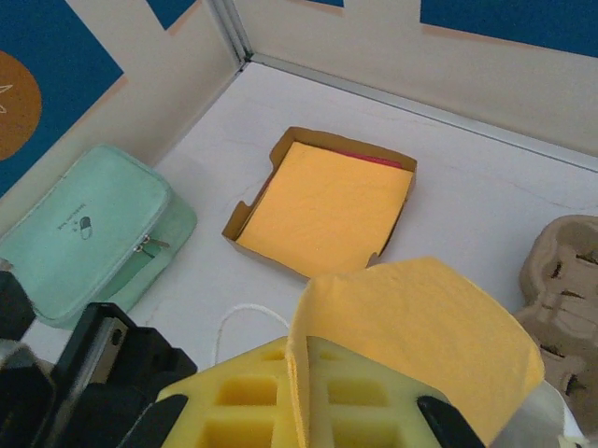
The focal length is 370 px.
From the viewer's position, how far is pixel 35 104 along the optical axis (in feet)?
1.765

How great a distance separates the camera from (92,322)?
0.446 ft

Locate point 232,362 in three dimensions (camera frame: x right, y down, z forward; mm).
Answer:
(-13, 29, 76)

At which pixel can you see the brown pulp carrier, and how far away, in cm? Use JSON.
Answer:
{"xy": [569, 281], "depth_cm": 39.3}

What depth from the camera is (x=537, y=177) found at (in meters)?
0.500

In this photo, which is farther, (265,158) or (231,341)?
(265,158)

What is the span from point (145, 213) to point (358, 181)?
0.311m

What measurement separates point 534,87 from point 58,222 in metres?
0.712

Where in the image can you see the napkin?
(420, 327)

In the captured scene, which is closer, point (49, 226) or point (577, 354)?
point (577, 354)

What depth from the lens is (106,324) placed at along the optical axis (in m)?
0.139

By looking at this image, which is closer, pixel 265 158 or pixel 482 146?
pixel 482 146

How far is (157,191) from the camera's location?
53.2 centimetres

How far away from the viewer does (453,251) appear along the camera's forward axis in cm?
48.3

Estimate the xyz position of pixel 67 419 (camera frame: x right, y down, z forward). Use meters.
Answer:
(-0.073, 0.063, 0.116)

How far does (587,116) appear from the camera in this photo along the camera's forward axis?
47.5 centimetres

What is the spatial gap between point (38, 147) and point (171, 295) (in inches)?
12.26

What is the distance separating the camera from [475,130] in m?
0.569

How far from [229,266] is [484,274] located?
1.153ft
